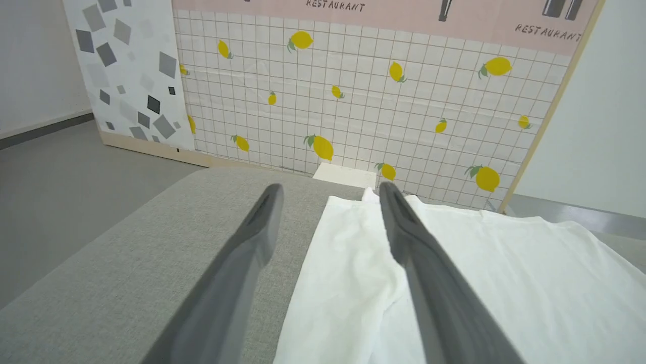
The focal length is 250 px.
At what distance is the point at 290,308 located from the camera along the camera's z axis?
21.6 cm

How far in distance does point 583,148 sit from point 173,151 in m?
1.732

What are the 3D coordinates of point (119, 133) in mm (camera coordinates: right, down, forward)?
(-988, -195, 1196)

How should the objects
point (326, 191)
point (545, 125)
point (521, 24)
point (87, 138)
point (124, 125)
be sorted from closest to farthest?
point (326, 191)
point (521, 24)
point (545, 125)
point (124, 125)
point (87, 138)

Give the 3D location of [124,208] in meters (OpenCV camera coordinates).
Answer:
(-0.728, 0.128, 0.902)

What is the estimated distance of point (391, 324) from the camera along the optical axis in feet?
0.678

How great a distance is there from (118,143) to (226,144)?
632 mm

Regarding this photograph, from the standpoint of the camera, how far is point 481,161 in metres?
0.849

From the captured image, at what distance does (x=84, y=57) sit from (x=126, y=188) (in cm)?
61.2

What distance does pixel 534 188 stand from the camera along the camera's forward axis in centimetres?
103.3

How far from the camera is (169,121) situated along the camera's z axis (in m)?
1.085

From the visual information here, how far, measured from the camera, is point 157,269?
24.8 cm

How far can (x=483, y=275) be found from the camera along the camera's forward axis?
0.267 meters

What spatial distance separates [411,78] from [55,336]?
89.4cm

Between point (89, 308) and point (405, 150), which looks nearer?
point (89, 308)

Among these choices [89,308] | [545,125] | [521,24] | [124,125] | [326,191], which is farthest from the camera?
[124,125]

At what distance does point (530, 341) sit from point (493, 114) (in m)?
0.757

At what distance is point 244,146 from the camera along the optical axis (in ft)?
3.462

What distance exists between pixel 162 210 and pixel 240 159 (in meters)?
0.773

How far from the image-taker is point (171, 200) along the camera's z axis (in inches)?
14.04

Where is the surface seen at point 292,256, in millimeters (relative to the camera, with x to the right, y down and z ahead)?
(-32, 91, 274)

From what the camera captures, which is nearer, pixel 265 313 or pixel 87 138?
pixel 265 313

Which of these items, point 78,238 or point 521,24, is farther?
point 78,238
